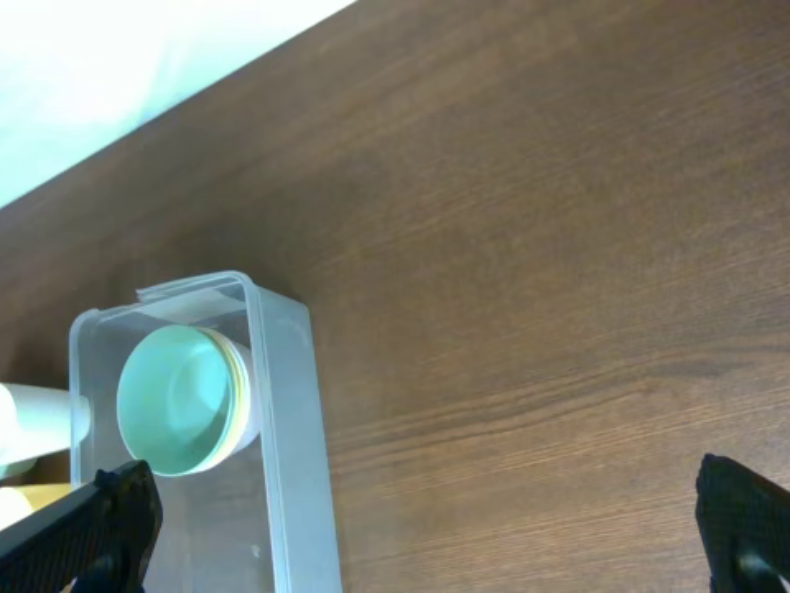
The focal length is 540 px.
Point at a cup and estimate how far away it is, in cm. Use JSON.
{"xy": [15, 414], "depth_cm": 48.1}
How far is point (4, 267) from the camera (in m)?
0.643
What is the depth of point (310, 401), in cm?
44.1
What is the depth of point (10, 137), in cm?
57.0
